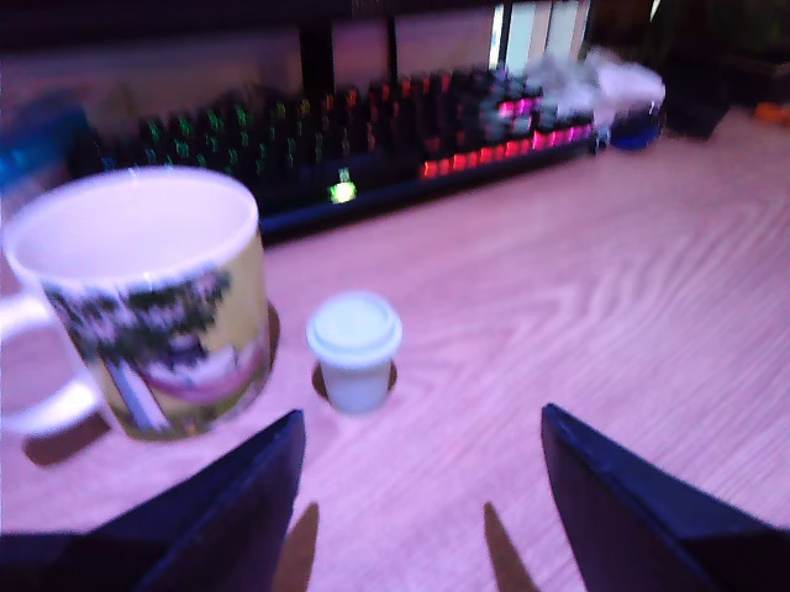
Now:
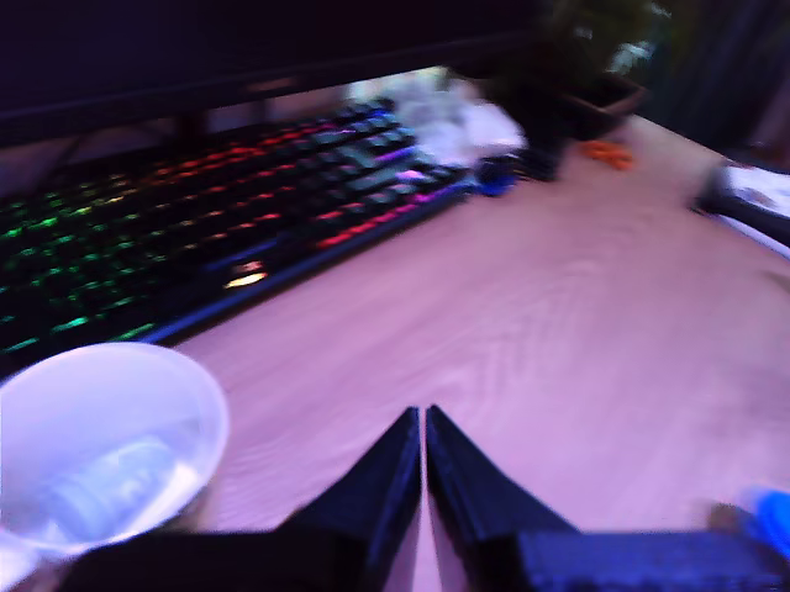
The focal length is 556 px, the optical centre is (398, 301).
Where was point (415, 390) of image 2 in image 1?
[509, 301]
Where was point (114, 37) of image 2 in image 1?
out of view
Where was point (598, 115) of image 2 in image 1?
[768, 75]
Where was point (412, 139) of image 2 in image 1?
[538, 91]
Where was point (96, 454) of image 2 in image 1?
hidden
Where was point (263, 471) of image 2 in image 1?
hidden
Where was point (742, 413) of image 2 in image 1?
out of view
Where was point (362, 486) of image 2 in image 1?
on the gripper
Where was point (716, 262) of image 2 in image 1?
out of view
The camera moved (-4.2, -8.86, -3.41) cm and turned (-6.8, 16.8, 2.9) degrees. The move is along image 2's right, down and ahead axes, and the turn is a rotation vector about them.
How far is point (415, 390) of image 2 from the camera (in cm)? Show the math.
Same point in image 1: (509, 301)
Lens distortion: small
Without the rotation = (509, 301) rotated by (6.8, -16.8, -2.9) degrees = (343, 233)
Shift in y = 233 - 390 = -157 px
Pixels from centre = 233 - 301 = -68 px
Depth = (focal length × move down - pixels from centre × move ahead) / shift = (556 × (-8.86) - (-68) × (-3.41)) / (-157) = (-4926.16 - 231.88) / (-157) = -5158.04 / (-157) = 32.9 cm
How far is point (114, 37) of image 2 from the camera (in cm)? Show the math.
Same point in image 1: out of view, so can't triangulate
Depth ≈ 25.6 cm
